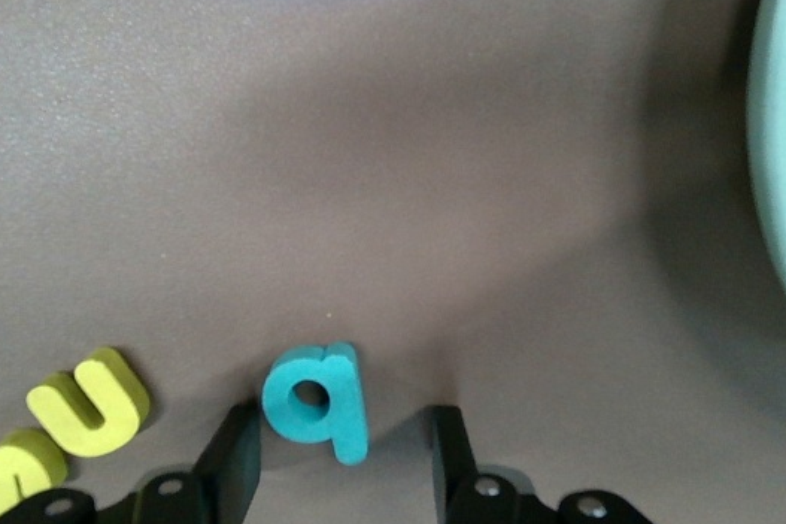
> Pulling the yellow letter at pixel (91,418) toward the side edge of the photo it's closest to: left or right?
Left
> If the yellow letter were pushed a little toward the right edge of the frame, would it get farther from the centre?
No
